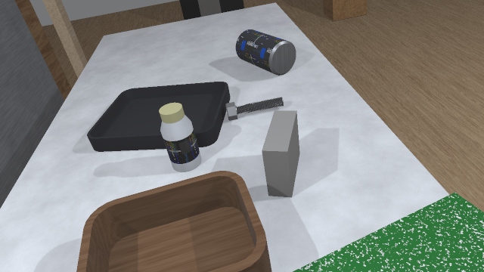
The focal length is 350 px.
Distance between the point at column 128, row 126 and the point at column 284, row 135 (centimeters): 31.5
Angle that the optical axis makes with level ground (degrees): 34
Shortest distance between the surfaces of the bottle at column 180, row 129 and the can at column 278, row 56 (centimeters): 23.9
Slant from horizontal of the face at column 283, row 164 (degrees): 90
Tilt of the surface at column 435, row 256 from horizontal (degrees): 0
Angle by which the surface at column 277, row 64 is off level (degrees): 90
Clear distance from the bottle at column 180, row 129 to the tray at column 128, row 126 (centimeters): 1.3
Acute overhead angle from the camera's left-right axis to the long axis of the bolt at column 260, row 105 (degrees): 7
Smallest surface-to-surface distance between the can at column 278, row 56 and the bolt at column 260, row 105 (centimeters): 10.0
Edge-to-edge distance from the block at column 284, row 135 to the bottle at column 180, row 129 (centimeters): 10.6
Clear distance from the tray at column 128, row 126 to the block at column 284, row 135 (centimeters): 10.3
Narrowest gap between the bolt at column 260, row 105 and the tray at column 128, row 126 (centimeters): 0.4
